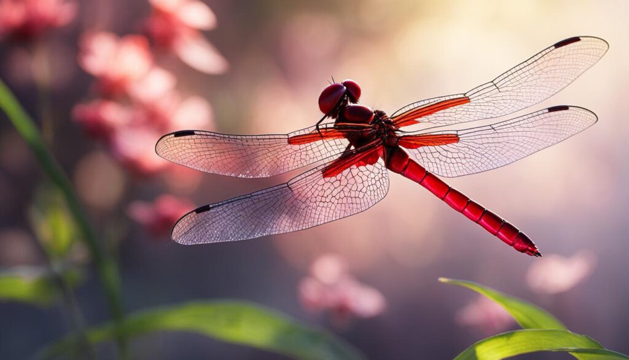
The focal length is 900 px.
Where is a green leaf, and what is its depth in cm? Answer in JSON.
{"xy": [515, 306], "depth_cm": 14.6}
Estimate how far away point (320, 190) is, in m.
0.18
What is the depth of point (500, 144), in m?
0.18
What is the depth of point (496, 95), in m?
0.18
